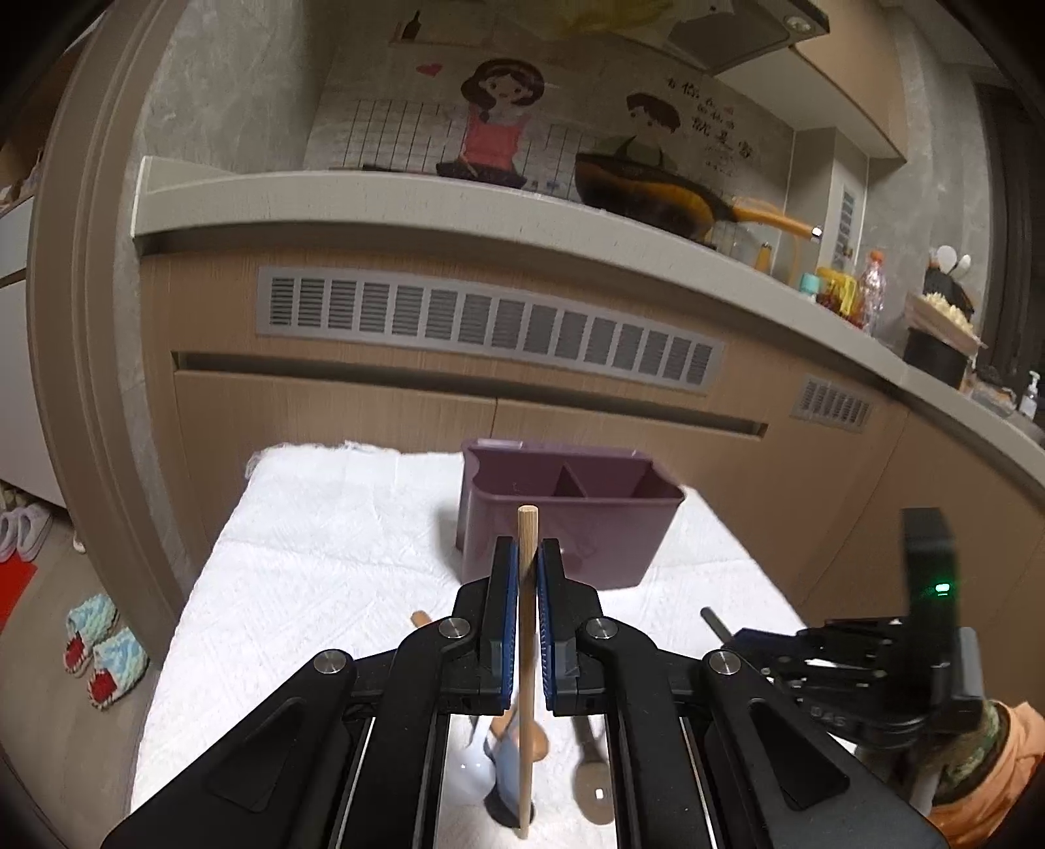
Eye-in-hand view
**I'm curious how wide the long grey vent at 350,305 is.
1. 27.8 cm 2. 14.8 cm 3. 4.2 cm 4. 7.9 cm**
4. 7.9 cm

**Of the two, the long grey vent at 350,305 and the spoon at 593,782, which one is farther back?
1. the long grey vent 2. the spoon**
1. the long grey vent

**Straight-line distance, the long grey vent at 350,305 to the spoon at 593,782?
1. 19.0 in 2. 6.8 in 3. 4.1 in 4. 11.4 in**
1. 19.0 in

